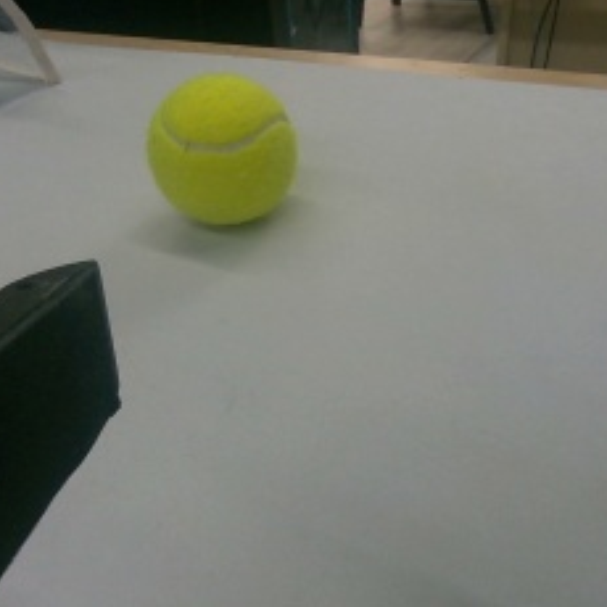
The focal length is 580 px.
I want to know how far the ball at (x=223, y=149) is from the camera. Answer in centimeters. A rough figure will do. 23 centimeters
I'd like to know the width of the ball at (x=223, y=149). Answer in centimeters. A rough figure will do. 6 centimeters
